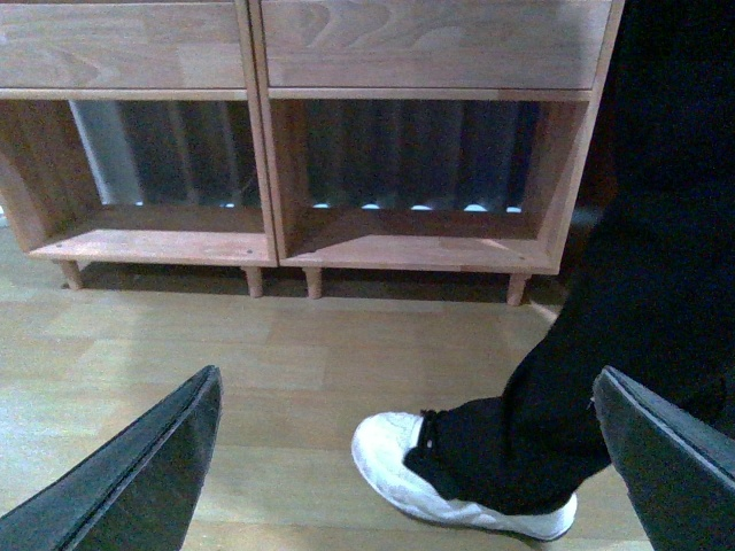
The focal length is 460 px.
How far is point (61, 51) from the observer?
79.1cm

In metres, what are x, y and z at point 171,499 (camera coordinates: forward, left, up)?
(0.081, 0.035, -0.039)

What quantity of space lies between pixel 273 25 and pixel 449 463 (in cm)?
71.9

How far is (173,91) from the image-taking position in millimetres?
818

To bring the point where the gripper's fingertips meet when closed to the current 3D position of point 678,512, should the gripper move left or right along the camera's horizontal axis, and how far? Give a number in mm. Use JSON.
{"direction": "right", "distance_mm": 46}

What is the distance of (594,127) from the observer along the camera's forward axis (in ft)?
2.678

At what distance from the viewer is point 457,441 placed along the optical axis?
550 mm

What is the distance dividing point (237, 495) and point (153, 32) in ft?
2.497

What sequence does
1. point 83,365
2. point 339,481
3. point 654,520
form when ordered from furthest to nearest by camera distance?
point 83,365 > point 339,481 > point 654,520

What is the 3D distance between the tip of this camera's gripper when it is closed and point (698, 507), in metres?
0.055

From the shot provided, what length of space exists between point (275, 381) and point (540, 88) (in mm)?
706

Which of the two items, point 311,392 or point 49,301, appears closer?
point 311,392

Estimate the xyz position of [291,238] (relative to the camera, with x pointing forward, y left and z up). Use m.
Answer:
(1.063, 0.176, 0.098)

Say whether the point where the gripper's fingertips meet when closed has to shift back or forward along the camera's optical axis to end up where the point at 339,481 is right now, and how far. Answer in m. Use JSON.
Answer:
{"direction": "forward", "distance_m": 0.584}

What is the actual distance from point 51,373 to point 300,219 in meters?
0.622

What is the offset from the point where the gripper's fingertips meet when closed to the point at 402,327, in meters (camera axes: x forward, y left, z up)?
(0.891, -0.069, -0.080)

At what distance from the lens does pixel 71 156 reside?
1.125m

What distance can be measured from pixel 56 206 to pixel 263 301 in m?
0.561

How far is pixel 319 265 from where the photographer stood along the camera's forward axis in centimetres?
103.4

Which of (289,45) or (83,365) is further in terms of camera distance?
(83,365)

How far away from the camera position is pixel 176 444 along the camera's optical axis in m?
0.081

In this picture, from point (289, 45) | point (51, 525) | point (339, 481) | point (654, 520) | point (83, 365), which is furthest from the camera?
point (83, 365)

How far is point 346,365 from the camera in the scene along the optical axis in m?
0.897

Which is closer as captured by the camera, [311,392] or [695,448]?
[695,448]

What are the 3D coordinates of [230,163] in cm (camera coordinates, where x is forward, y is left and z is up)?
(118.1, 35.4, 30.3)

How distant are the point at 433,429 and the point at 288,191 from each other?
0.627m

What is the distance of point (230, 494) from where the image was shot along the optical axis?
67.0cm
